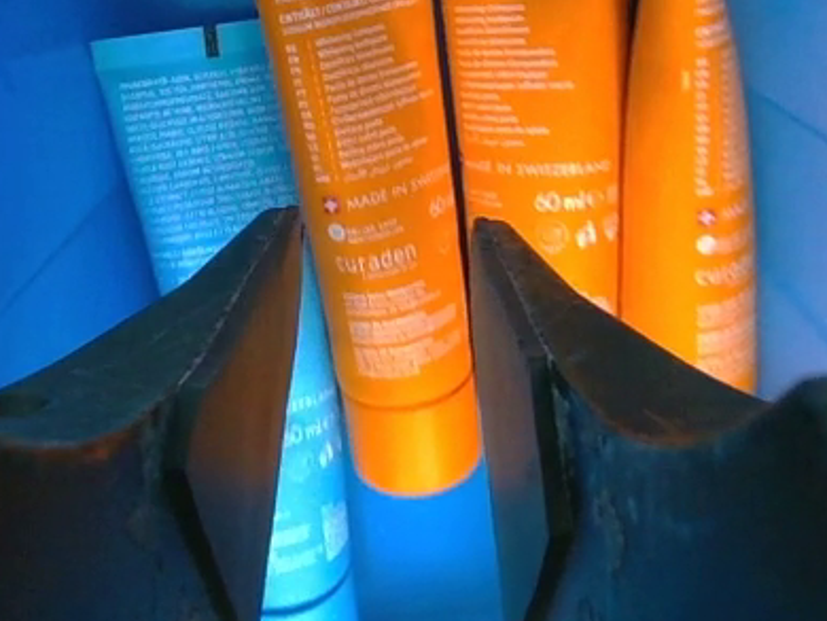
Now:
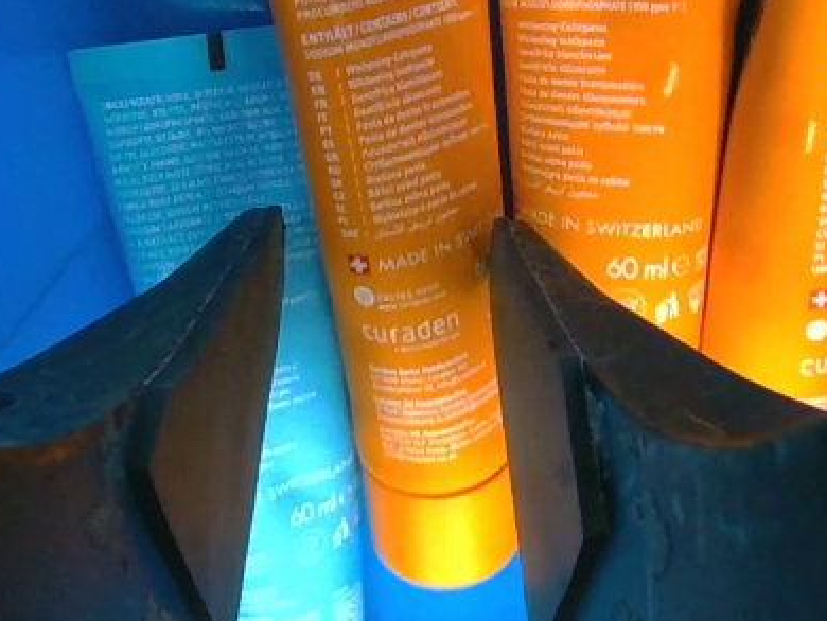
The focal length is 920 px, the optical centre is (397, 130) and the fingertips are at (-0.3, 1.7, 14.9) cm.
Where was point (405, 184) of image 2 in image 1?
[367, 136]
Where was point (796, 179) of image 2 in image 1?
[675, 115]
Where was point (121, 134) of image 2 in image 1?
[135, 109]
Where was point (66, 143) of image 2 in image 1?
[88, 117]
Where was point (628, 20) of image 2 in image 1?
out of view
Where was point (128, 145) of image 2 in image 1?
[140, 118]
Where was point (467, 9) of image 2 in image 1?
out of view
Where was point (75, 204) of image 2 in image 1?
[94, 169]
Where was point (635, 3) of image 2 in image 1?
out of view
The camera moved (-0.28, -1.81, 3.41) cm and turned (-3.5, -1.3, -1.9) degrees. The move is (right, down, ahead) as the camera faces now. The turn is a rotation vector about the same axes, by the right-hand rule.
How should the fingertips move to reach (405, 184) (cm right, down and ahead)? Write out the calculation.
Match in image 1: (367, 136)
Lens distortion: small
Without the rotation = (367, 136) rotated by (3.5, 1.3, 1.9) degrees = (389, 79)
Disparity in y = 79 - 184 = -105 px
Pixels from centre = 79 - 130 = -51 px
Depth = (focal length * move down - pixels from centre * move ahead) / disparity = (920 * (-1.81) - (-51) * 3.41) / (-105) = (-1665.2 - (-173.91)) / (-105) = -1491.29 / (-105) = 14.2 cm
Right of the camera = (x - centre x) * depth / focal length = (405 - 397) * 14.2 / 920 = 0.1 cm
Down from the camera = (y - centre y) * depth / focal length = (184 - 130) * 14.2 / 920 = 0.8 cm
Offset = (right, down, depth) - fingertips = (0.1, 0.8, 14.2) - (-0.3, 1.7, 14.9) = (0.4, -0.9, -0.7) cm
If I closed now, would that point be between the fingertips? maybe
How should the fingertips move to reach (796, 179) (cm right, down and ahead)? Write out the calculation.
Match in image 1: (675, 115)
Lens distortion: small
Without the rotation = (675, 115) rotated by (3.5, 1.3, 1.9) degrees = (700, 68)
Disparity in y = 68 - 179 = -111 px
Pixels from centre = 68 - 130 = -62 px
Depth = (focal length * move down - pixels from centre * move ahead) / disparity = (920 * (-1.81) - (-62) * 3.41) / (-111) = (-1665.2 - (-211.42)) / (-111) = -1453.78 / (-111) = 13.1 cm
Right of the camera = (x - centre x) * depth / focal length = (796 - 397) * 13.1 / 920 = 5.7 cm
Down from the camera = (y - centre y) * depth / focal length = (179 - 130) * 13.1 / 920 = 0.7 cm
Offset = (right, down, depth) - fingertips = (5.7, 0.7, 13.1) - (-0.3, 1.7, 14.9) = (6.0, -1.0, -1.8) cm
If I closed now, would that point be between the fingertips? no
